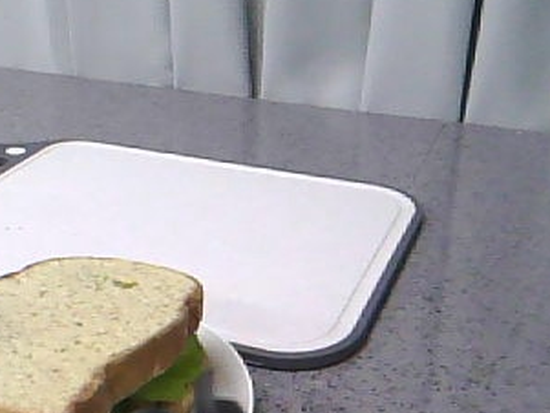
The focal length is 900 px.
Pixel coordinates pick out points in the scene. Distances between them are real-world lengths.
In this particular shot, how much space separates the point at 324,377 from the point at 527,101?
1.442 feet

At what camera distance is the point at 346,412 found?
433 mm

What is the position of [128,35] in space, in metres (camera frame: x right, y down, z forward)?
(-0.146, -0.171, 0.895)

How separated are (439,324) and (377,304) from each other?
0.04m

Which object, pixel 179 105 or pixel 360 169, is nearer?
pixel 360 169

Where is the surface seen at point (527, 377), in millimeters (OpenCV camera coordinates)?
(125, 86, 468)

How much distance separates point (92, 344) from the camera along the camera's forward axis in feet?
1.16

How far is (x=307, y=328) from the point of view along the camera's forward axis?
487 millimetres

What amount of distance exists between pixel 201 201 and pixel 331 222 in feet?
0.31

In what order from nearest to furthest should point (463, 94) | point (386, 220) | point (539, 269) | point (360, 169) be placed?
point (539, 269)
point (386, 220)
point (360, 169)
point (463, 94)

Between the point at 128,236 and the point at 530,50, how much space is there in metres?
0.40

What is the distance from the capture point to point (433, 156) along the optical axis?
749mm

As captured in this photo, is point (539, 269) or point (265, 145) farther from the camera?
point (265, 145)

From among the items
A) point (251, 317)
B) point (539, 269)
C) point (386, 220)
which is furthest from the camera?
point (386, 220)

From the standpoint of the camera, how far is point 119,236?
0.58m

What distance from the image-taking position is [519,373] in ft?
1.55

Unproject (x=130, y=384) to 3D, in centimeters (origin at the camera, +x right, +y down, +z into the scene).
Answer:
(-5.6, 7.0, 34.8)

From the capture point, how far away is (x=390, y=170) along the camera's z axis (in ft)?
2.35

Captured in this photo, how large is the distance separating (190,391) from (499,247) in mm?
275

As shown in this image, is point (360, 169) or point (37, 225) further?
point (360, 169)

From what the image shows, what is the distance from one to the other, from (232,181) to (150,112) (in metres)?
0.20

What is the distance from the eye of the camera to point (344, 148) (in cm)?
76.0

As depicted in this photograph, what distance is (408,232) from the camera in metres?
0.60
